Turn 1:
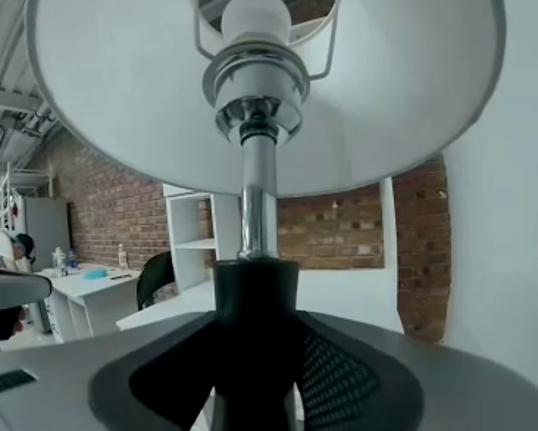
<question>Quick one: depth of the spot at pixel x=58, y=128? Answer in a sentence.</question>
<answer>I'd say 2.171 m.</answer>
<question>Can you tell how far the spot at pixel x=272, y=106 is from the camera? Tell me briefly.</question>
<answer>Close to 0.102 m.</answer>
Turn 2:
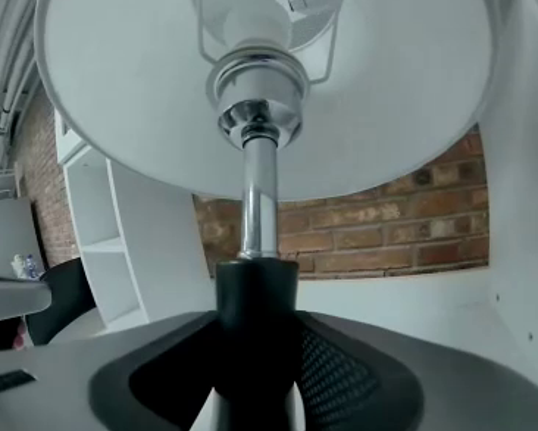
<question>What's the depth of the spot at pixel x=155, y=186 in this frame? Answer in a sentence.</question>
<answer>I'd say 0.473 m.</answer>
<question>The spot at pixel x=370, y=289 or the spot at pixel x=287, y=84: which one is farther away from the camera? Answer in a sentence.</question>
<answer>I'd go with the spot at pixel x=370, y=289.</answer>
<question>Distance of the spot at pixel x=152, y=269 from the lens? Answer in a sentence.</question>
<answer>The spot at pixel x=152, y=269 sits about 0.442 m away.</answer>
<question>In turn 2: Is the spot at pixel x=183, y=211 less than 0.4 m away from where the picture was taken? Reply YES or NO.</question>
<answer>NO</answer>
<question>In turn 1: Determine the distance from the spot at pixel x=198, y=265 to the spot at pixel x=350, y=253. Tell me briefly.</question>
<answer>Approximately 0.792 m.</answer>
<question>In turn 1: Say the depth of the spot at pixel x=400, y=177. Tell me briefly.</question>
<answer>0.929 m or so.</answer>
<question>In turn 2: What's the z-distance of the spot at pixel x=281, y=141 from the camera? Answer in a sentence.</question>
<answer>That's 0.118 m.</answer>
